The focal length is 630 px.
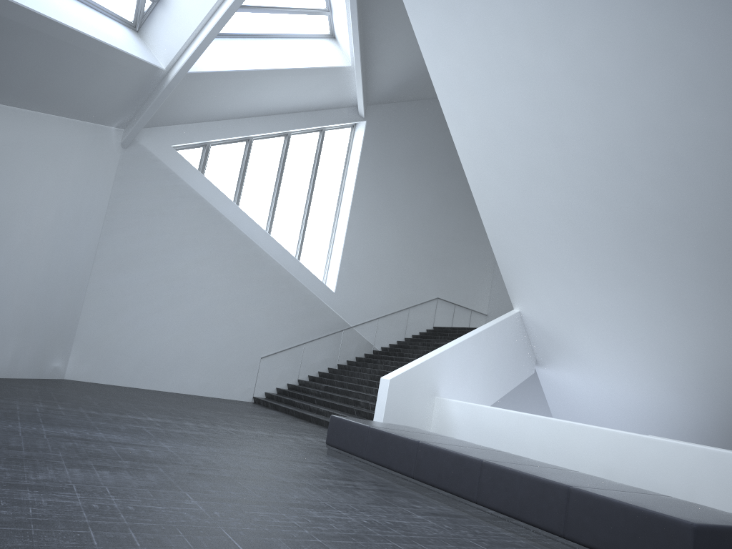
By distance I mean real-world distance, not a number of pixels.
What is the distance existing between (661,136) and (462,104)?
4583 mm

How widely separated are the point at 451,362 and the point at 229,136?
8654mm

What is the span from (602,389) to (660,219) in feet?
22.6

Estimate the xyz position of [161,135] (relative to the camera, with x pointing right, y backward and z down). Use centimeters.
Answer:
(-515, -1594, -350)

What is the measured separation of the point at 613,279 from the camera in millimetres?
12639

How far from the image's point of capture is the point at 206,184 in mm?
16854

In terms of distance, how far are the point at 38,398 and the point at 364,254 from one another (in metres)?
12.6

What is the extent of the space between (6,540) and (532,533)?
428 cm

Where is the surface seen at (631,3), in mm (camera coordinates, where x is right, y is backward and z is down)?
(3496, -8345, -3571)

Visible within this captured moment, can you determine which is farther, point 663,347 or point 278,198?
point 278,198

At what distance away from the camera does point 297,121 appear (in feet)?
62.4

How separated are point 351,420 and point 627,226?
6121mm

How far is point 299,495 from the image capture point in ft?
19.4

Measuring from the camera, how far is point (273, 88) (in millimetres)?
17000

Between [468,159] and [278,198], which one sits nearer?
[468,159]

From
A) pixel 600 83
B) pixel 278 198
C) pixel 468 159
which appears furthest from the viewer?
pixel 278 198

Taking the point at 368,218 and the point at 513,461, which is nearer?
the point at 513,461

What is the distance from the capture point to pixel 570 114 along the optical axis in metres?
10.6

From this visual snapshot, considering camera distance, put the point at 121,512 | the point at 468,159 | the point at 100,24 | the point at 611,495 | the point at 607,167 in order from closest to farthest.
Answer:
the point at 121,512
the point at 611,495
the point at 607,167
the point at 100,24
the point at 468,159

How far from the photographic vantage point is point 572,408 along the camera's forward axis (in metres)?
18.4

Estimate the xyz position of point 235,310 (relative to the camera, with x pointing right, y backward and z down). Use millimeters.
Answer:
(-3610, -17543, 999)

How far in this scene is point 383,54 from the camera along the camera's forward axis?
18.4 m

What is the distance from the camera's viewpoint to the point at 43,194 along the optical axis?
1233 cm
